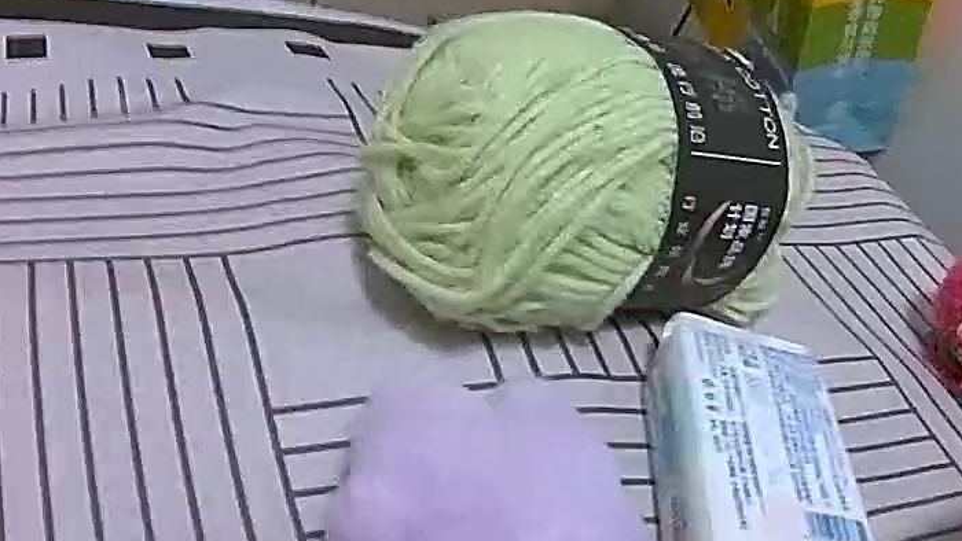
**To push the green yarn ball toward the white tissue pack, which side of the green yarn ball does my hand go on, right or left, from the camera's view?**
left

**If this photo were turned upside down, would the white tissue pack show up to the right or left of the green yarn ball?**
left

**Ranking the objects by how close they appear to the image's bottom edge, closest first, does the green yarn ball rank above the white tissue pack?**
no

